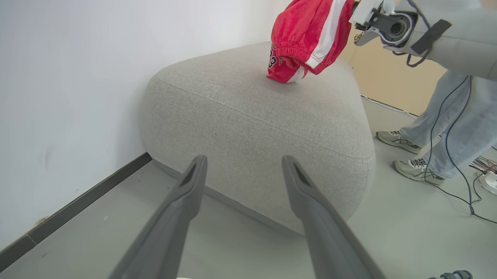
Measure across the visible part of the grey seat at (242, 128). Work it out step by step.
Real size ~ 52.3 cm
Opposite edges: (140, 103), (375, 161)
Apparent size = sqrt((375 - 140)**2 + (161 - 103)**2) = 242 px
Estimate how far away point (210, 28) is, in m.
0.625
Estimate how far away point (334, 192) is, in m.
0.349
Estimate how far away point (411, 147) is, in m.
1.094
